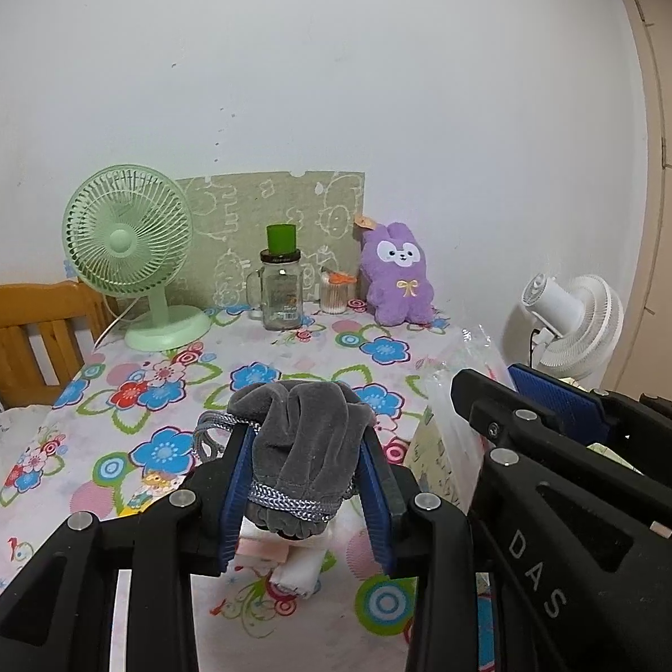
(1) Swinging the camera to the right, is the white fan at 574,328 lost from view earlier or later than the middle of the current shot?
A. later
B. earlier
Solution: A
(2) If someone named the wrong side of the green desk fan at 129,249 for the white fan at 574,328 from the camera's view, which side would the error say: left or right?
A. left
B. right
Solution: A
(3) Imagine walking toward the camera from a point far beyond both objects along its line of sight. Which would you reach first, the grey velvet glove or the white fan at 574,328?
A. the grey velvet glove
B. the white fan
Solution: B
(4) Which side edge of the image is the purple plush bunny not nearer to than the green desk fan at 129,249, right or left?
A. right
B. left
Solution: B
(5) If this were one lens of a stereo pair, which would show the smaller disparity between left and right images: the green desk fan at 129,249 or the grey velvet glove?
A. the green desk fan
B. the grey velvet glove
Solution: A
